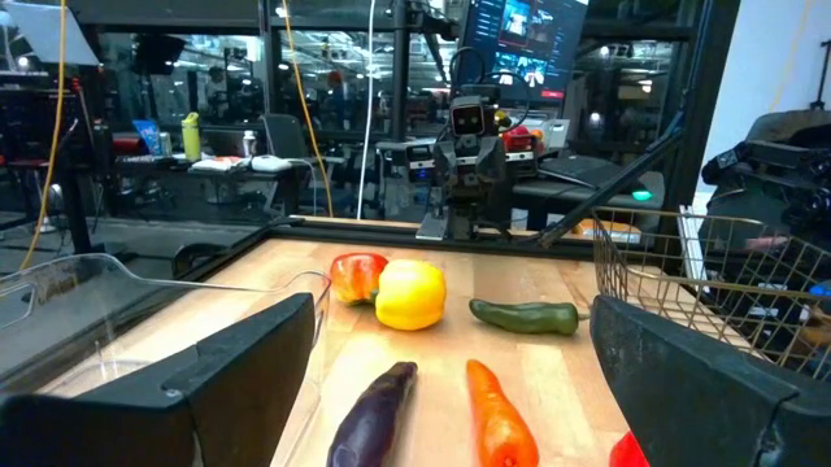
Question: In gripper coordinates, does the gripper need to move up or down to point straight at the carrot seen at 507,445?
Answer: down

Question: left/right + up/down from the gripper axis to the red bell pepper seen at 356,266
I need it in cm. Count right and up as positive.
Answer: [-8.9, -15.3]

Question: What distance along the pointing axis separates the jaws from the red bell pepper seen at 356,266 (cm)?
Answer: 37.5

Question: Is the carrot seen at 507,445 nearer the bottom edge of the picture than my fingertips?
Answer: yes

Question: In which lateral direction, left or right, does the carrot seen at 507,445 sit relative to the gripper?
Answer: right

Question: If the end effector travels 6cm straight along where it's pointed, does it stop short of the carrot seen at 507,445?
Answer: yes

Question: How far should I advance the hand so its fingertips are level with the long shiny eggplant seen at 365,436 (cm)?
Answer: 11.7

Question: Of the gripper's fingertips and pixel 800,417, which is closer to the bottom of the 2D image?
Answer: pixel 800,417

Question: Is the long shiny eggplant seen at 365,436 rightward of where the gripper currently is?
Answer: no

